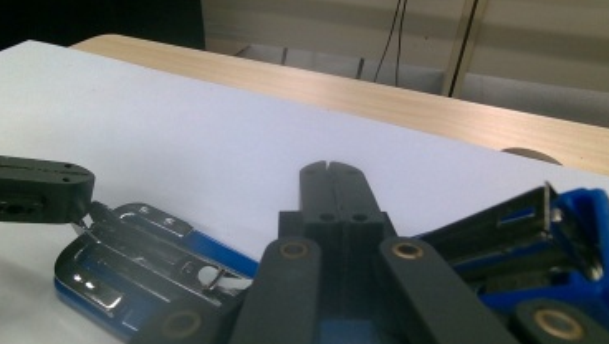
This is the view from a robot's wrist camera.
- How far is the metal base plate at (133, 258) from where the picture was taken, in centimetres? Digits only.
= 15.1
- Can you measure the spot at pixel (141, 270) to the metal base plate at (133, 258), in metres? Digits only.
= 0.007
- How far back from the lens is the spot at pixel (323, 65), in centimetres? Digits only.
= 143.8
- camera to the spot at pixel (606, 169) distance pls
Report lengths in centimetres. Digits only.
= 26.1
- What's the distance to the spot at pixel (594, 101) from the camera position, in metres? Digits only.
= 1.163
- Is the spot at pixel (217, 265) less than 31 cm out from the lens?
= Yes.
